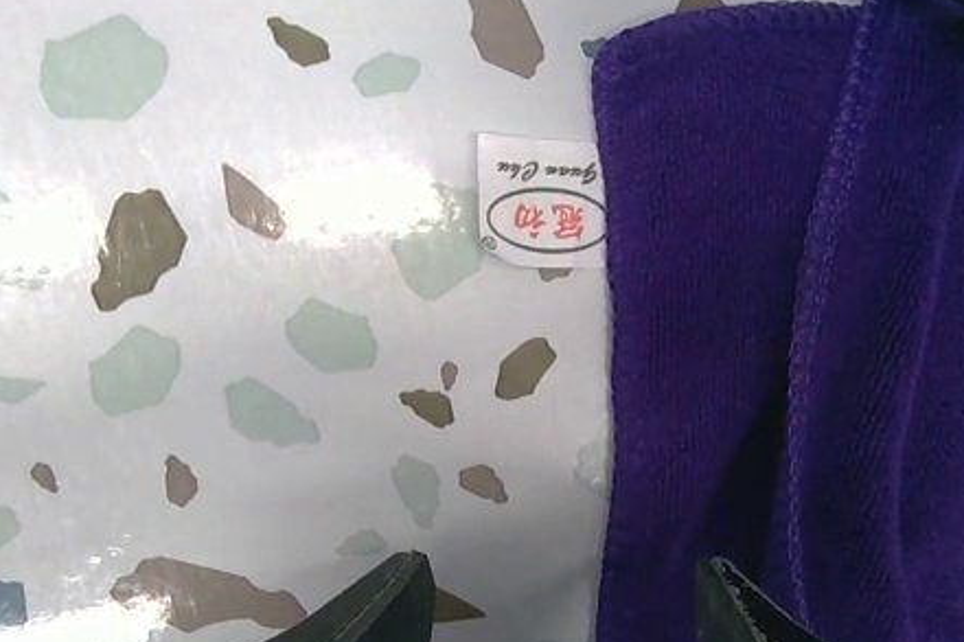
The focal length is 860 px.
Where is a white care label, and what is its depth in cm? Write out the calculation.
Pixel: (537, 185)
Endpoints: (542, 141), (542, 266)
Apparent size = 266 - 141 = 125 px
Real size ≈ 2.3 cm
Distance from the camera = focal length * real size / apparent size = 860 * 2.3 / 125 = 15.8 cm
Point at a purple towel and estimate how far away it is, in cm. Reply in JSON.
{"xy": [853, 191], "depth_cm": 15.5}
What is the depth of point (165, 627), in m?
0.147
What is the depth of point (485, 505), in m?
0.163
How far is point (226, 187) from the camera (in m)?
0.142
